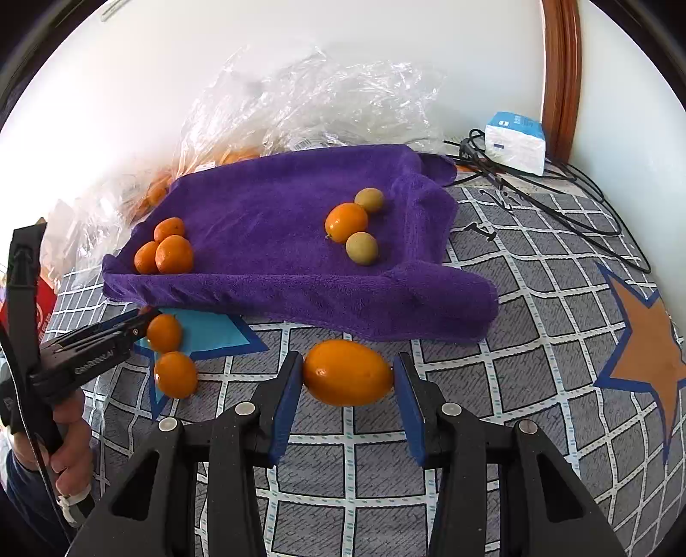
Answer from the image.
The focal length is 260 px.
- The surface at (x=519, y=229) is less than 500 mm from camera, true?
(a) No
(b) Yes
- b
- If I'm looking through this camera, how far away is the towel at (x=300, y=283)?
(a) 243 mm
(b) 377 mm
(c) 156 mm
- c
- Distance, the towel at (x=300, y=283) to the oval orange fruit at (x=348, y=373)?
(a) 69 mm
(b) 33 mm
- a
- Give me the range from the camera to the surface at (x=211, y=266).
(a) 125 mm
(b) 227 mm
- b
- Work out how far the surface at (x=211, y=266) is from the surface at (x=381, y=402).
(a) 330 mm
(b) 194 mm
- b
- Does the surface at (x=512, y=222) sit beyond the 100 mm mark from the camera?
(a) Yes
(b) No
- a
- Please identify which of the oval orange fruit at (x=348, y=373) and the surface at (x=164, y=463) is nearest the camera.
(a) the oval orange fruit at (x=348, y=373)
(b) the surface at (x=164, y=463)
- b
